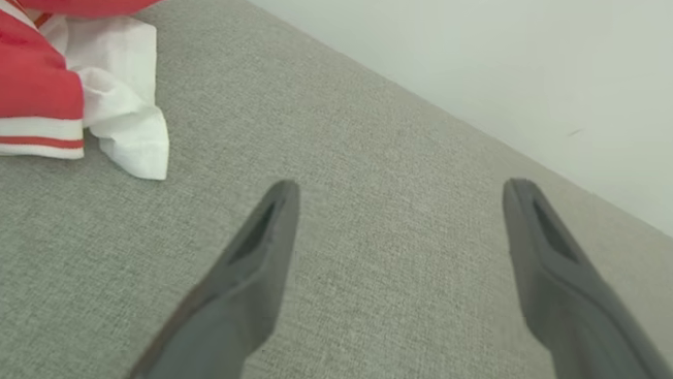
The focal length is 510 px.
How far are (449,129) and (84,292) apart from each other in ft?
1.04

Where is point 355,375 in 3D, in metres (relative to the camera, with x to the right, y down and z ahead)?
(0.008, 0.081, 0.217)

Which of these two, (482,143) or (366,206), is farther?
(482,143)

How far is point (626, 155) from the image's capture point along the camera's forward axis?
624 millimetres

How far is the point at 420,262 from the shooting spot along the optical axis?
279 mm

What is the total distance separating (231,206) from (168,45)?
0.14 metres

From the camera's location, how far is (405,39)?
604mm

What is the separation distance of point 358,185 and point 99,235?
14.5 cm

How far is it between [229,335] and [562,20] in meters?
0.60

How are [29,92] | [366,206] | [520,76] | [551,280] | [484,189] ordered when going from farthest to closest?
[520,76]
[484,189]
[366,206]
[29,92]
[551,280]

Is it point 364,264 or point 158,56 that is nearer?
point 364,264

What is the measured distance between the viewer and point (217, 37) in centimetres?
37.3

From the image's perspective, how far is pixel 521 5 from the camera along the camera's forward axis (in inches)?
21.86

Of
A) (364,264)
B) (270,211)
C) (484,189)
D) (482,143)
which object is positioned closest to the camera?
(270,211)

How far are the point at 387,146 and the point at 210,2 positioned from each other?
0.20 m

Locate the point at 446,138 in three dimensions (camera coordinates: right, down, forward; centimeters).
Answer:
(9.3, -4.2, 41.2)

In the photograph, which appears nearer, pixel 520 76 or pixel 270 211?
pixel 270 211

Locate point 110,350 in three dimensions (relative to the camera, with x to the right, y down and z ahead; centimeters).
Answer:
(-8.2, 5.9, 19.0)

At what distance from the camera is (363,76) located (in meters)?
0.44

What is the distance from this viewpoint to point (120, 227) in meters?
0.22

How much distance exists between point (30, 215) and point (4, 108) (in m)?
0.04

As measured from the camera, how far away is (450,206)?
33.2 centimetres

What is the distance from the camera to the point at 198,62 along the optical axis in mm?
337
